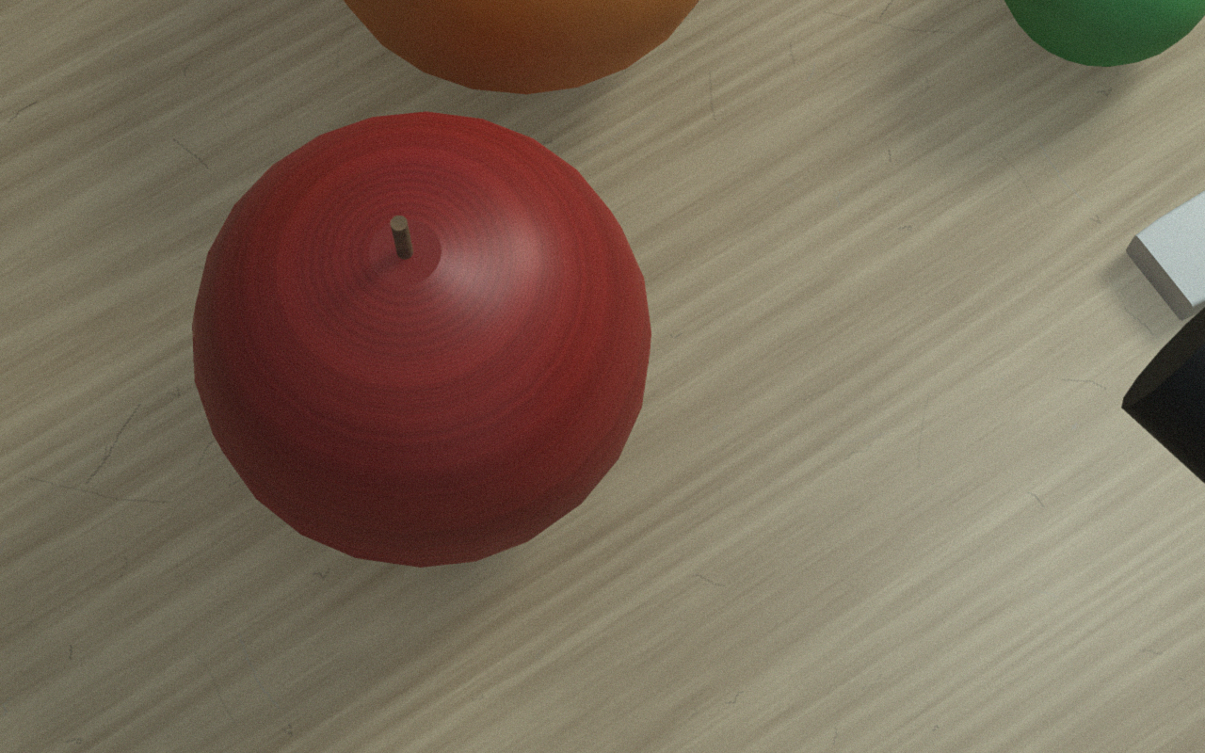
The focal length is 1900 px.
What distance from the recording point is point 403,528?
0.978ft

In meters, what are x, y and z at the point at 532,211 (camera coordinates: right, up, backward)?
(-0.011, 0.026, -0.297)

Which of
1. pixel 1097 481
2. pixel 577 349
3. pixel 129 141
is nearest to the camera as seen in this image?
pixel 577 349

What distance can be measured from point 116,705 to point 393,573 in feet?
0.17

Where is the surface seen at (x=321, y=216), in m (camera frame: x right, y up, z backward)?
(-0.043, 0.025, -0.293)

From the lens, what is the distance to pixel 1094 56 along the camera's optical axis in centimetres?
36.1

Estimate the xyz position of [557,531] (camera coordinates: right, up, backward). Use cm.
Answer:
(-0.8, -2.8, -34.7)

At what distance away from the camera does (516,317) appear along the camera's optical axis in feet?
0.95

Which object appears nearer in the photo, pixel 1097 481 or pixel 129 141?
pixel 1097 481

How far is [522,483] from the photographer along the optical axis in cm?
29.7

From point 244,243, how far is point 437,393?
0.04 m

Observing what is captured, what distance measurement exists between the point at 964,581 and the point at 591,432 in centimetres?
8.4

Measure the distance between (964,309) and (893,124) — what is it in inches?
1.62

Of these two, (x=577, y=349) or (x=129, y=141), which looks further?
(x=129, y=141)

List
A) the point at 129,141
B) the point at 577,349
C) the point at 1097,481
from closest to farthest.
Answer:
the point at 577,349 < the point at 1097,481 < the point at 129,141

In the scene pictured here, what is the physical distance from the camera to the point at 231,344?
29.6 cm

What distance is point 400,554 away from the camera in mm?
307

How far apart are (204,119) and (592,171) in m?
0.08

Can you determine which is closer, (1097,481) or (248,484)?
(248,484)

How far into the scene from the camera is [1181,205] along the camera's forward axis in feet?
1.19

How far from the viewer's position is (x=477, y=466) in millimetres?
291

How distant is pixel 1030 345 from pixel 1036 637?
5.6 cm

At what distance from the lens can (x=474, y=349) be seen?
0.940ft
